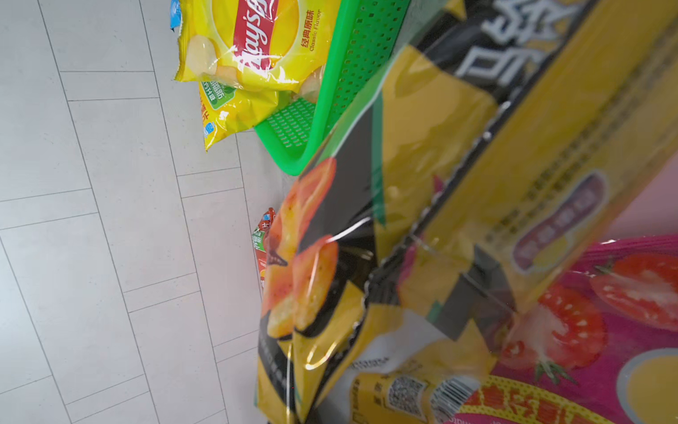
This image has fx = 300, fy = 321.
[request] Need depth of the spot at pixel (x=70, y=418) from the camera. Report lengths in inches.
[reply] ~17.5 in
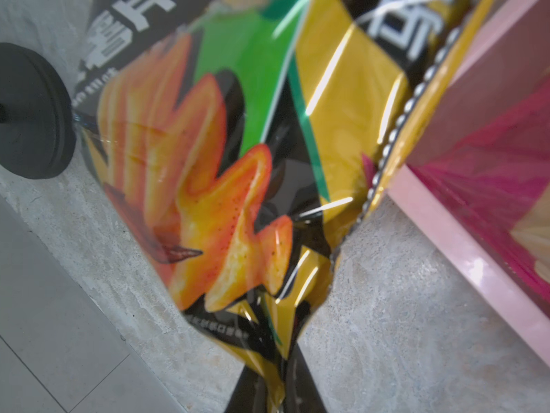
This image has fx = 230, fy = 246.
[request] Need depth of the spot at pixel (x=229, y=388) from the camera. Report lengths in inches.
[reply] ~9.4 in
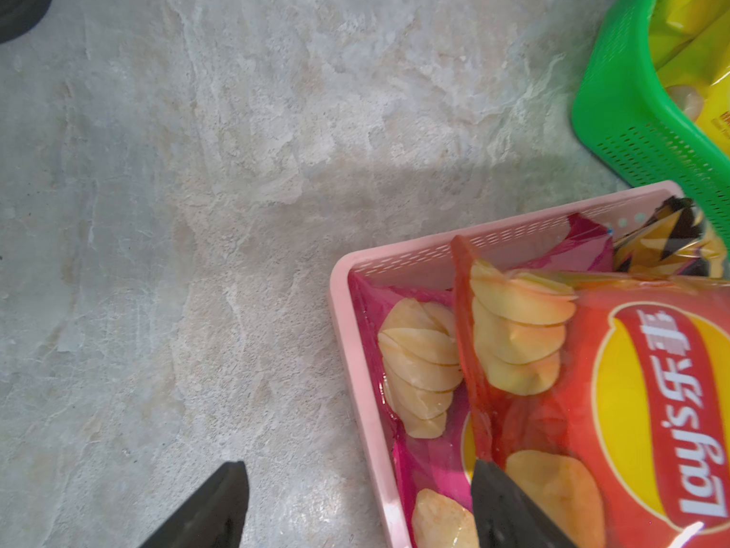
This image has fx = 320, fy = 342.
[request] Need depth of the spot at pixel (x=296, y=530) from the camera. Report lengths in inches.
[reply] ~9.1 in
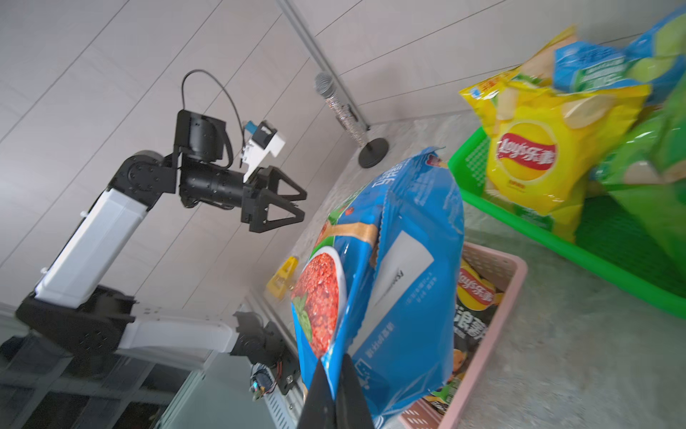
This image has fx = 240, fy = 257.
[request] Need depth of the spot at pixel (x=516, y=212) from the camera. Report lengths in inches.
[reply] ~14.6 in
